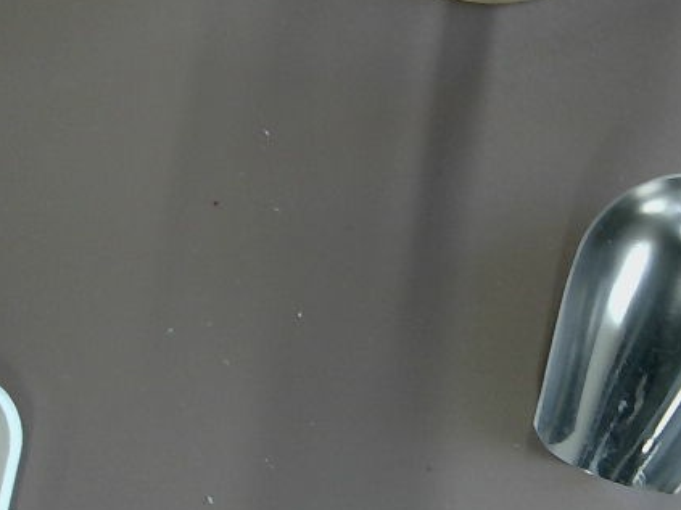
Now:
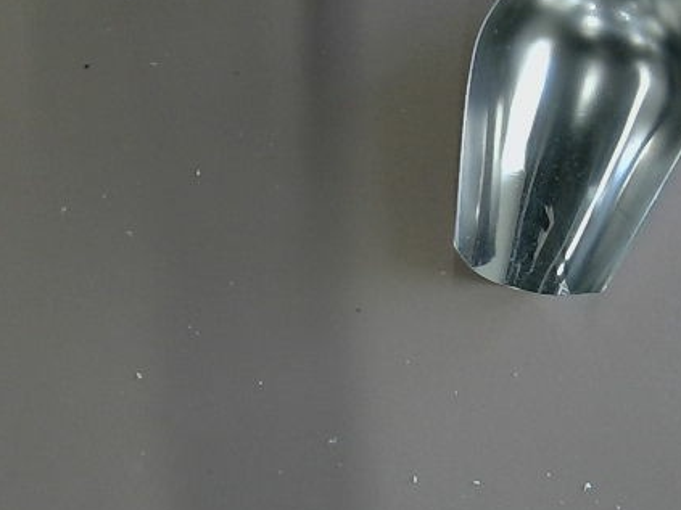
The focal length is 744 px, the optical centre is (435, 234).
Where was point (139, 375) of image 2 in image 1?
[209, 500]
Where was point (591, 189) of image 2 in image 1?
[675, 386]
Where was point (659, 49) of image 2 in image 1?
out of view
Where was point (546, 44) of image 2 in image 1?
[647, 244]
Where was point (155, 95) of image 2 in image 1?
[273, 235]
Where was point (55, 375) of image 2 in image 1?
[132, 485]
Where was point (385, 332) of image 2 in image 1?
[453, 494]
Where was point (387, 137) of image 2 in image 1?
[481, 305]
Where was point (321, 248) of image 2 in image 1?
[403, 402]
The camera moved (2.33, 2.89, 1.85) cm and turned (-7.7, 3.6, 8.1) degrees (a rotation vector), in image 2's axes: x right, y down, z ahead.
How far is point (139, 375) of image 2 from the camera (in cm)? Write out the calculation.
Match in image 1: (209, 500)
Lens distortion: small
With the camera's turn undone = (209, 500) rotated by (7.7, -3.6, -8.1) degrees = (200, 427)
Disparity in x = 200 - 139 = 61 px
Pixels from centre = 200 - 435 = -235 px
Depth = (focal length * move right - pixels from centre * move ahead) / disparity = (744 * 2.33 - (-235) * 1.85) / 61 = (1733.52 - (-434.75)) / 61 = 2168.27 / 61 = 35.5 cm
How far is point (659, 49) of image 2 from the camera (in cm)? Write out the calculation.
Match in image 1: out of view, so can't triangulate
Estimated depth: about 30.8 cm
